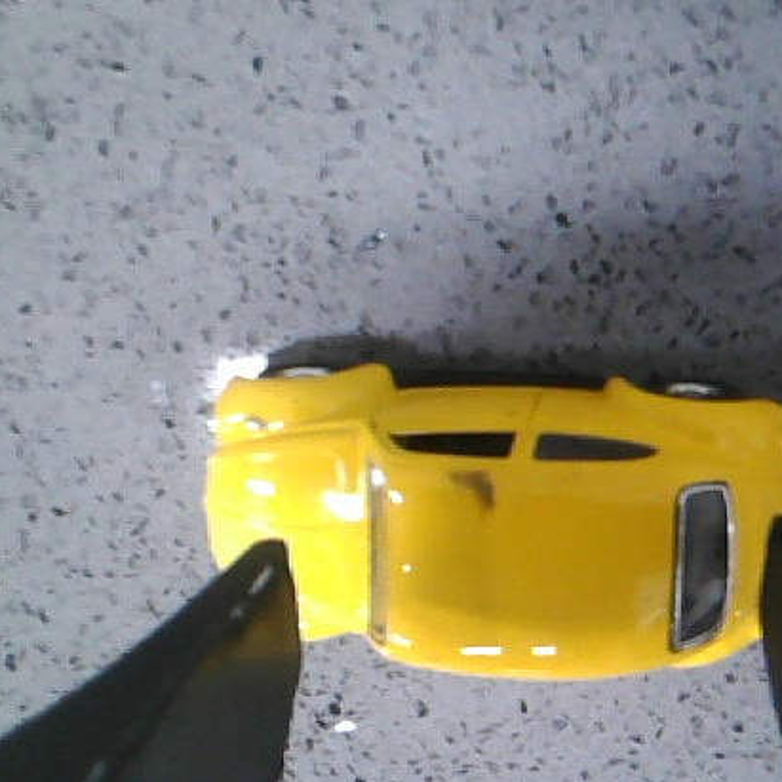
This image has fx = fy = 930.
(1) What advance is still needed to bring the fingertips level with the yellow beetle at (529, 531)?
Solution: About 0.8 in along the axis.
